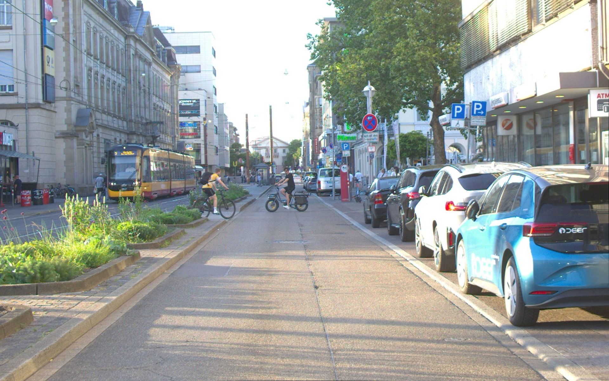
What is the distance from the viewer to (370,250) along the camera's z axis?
21.5 meters

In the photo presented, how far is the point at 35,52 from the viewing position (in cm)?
7902

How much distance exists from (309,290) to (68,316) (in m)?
4.25

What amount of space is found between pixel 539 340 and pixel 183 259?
962 cm

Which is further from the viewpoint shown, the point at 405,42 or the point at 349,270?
the point at 405,42

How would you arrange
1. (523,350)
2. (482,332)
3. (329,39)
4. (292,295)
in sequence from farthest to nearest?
(329,39) > (292,295) > (482,332) > (523,350)

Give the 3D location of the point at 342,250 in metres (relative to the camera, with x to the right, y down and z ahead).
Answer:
(0.80, 1.26, 21.78)

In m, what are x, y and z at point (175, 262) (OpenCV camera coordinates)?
(-2.07, 1.22, 17.69)

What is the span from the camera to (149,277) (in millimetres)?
15272

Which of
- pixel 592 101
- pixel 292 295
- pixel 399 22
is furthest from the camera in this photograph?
pixel 399 22

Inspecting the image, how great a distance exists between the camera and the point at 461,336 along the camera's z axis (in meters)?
10.3

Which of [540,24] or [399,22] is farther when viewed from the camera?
[399,22]

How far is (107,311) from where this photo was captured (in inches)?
445

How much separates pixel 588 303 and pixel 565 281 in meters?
0.28

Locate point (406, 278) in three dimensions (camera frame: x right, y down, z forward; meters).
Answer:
(1.51, 1.32, 15.71)

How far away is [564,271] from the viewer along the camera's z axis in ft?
32.8

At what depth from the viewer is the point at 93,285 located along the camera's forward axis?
13208mm

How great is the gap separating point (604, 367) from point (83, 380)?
13.2 feet

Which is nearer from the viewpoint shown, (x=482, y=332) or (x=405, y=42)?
(x=482, y=332)

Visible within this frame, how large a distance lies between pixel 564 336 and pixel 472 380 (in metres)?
2.33

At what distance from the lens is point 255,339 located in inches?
400

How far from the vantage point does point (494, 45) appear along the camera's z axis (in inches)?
1410

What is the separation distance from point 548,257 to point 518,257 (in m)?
0.90
